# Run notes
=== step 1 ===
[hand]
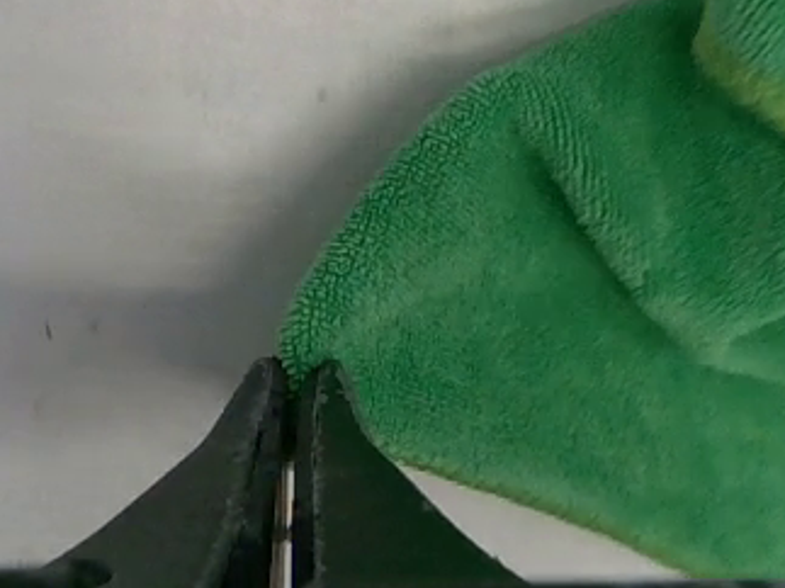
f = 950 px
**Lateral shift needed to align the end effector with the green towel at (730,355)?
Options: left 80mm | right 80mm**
right 80mm

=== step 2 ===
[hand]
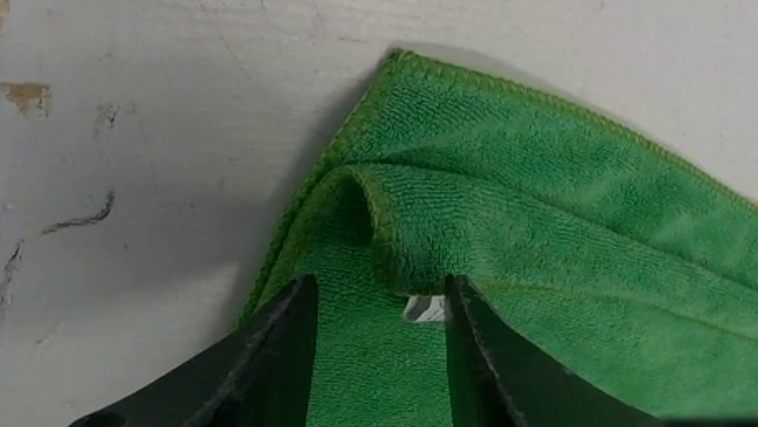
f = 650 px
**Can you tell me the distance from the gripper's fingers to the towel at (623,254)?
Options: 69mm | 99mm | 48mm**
99mm

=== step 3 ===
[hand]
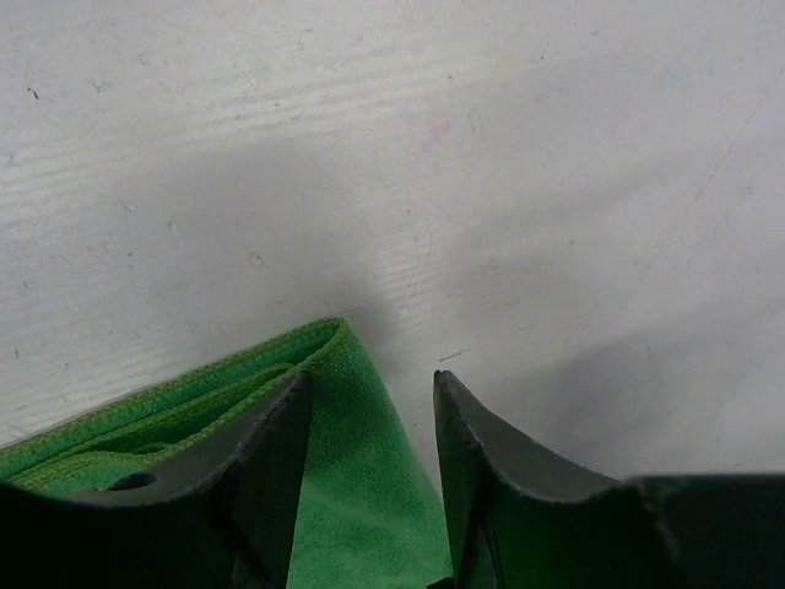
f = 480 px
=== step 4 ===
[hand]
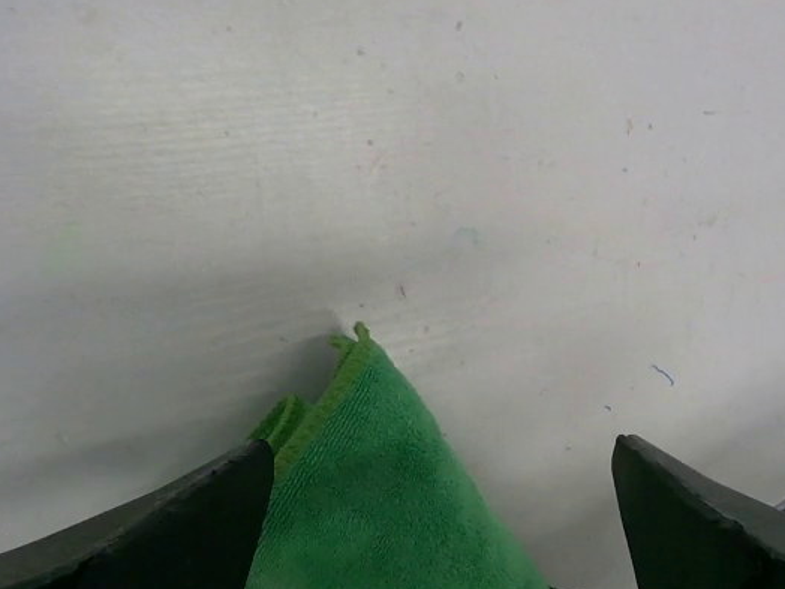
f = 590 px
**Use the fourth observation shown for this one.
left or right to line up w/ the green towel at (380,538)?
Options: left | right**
left

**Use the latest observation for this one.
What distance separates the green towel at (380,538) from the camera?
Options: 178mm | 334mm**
178mm

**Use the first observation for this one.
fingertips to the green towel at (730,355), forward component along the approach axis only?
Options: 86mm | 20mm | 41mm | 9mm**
20mm

